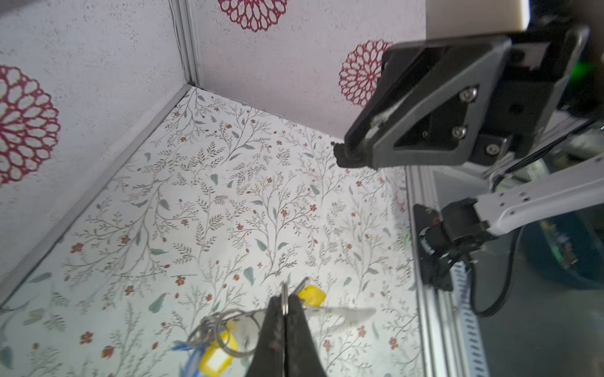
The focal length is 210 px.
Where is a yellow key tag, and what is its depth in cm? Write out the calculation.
Pixel: (311, 295)
Edges: (302, 289), (321, 303)
Size in pixels = sqrt((321 - 302)**2 + (303 - 289)**2) = 24 px
Real size ~ 4.5 cm
Depth = focal length * real size / size in pixels = 210 * 4.5 / 24 = 39.4 cm
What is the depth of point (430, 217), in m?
0.567
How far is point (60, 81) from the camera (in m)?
0.362
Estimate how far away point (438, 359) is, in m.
0.407
